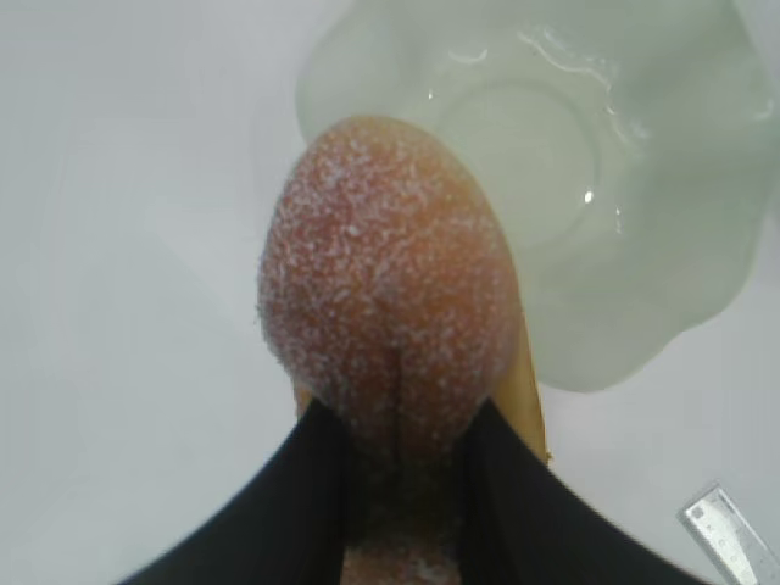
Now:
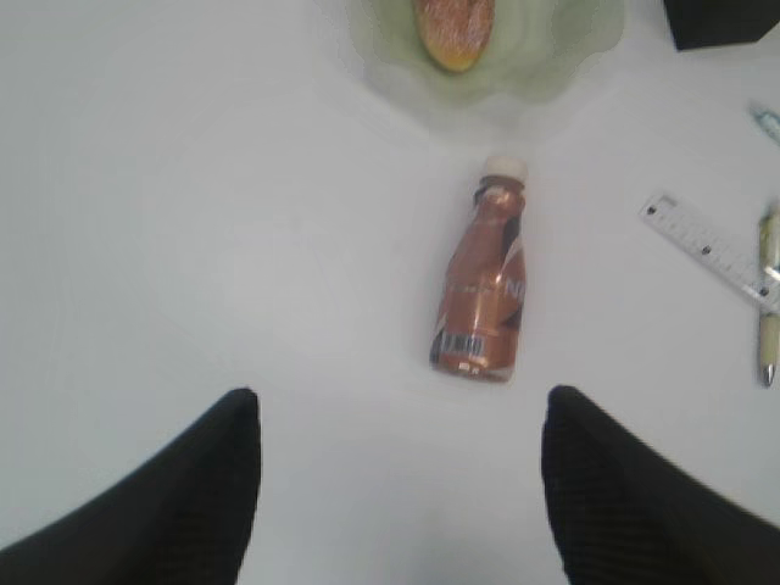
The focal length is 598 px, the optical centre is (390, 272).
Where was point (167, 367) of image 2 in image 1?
out of view
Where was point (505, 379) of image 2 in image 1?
out of view
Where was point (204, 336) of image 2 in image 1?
out of view
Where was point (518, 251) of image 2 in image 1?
out of view
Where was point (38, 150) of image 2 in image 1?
out of view
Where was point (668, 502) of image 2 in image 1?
on the gripper
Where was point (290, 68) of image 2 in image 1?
[202, 206]
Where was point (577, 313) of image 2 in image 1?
out of view
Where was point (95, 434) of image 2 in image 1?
out of view
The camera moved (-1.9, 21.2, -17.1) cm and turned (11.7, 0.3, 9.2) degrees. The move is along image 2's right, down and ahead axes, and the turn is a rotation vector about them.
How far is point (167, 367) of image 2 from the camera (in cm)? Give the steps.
In image 1: out of view, so can't triangulate
Depth by eye ≈ 43.9 cm
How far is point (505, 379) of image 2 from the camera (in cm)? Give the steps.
In image 1: out of view, so can't triangulate
Depth by eye ≈ 39.9 cm
